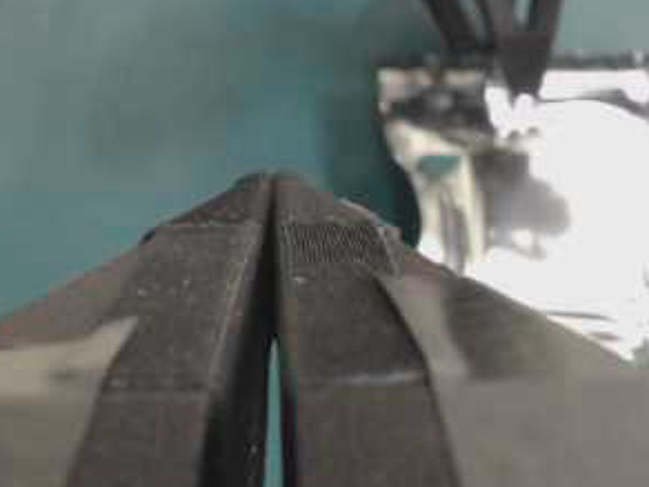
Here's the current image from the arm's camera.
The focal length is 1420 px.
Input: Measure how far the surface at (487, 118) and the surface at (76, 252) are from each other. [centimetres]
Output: 16.0 cm
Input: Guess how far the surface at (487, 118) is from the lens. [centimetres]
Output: 53.2 cm
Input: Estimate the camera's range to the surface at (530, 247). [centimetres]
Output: 49.0 cm
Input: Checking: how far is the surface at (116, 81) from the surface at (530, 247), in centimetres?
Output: 19.0 cm
